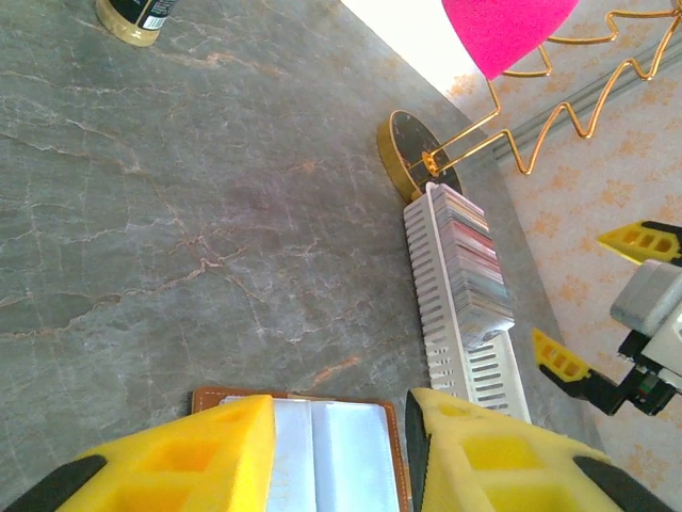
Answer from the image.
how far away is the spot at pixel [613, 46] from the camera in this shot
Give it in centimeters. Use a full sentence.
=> In camera coordinates, the spot at pixel [613, 46] has a depth of 72.2 centimeters.
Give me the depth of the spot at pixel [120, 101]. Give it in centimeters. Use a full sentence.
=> Along the camera's viewing axis, the spot at pixel [120, 101] is 25.1 centimeters out.
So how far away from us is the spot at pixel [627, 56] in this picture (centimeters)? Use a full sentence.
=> Along the camera's viewing axis, the spot at pixel [627, 56] is 74.3 centimeters out.
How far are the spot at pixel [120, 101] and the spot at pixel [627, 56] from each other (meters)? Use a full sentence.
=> The spot at pixel [627, 56] lies at a distance from the spot at pixel [120, 101] of about 0.858 meters.
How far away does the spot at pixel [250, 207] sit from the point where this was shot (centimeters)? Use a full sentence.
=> Along the camera's viewing axis, the spot at pixel [250, 207] is 29.5 centimeters out.
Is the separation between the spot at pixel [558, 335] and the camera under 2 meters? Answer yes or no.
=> Yes.
